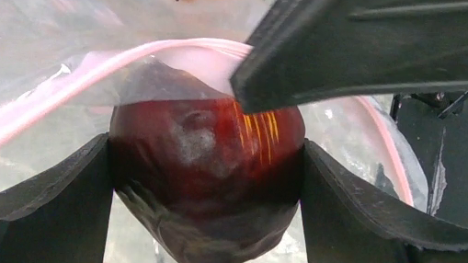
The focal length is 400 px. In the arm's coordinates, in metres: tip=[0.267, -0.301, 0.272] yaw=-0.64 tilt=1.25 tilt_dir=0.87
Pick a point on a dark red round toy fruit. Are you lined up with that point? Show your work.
Dark red round toy fruit: pixel (205, 160)
Where the gripper would land, going straight down: (211, 147)
Offset right in the image ≈ -0.007 m
Offset up in the image ≈ -0.011 m
Image right, in the arm's axes = (cos(yaw), sin(yaw)) = (cos(-0.64), sin(-0.64)) = (0.802, -0.597)
Image up, in the arm's axes = (-sin(yaw), cos(yaw)) = (0.597, 0.802)
Move = offset right × image right + offset up × image up = -0.007 × (0.802, -0.597) + (-0.011) × (0.597, 0.802) = (-0.012, -0.005) m
Goal = tip + move = (0.267, -0.301) + (-0.012, -0.005) = (0.255, -0.306) m
Distance to move = √((-0.012)² + (-0.005)²) = 0.013 m
Lined up (within 0.02 m)? 0.013 < 0.02, so yes
